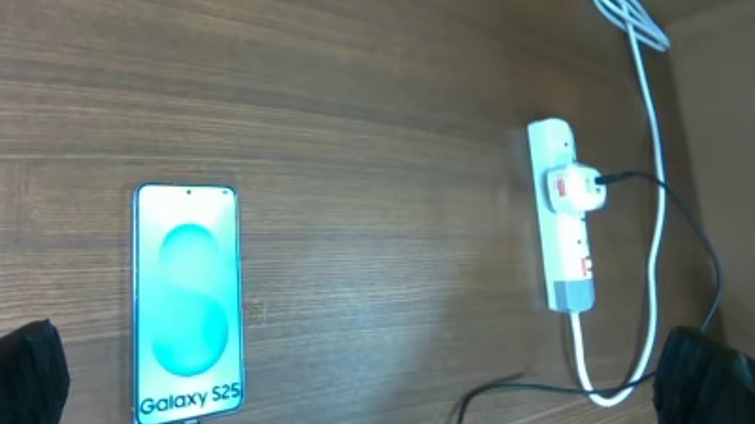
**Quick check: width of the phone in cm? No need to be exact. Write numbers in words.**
seven centimetres

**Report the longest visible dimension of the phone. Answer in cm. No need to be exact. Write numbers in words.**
fourteen centimetres

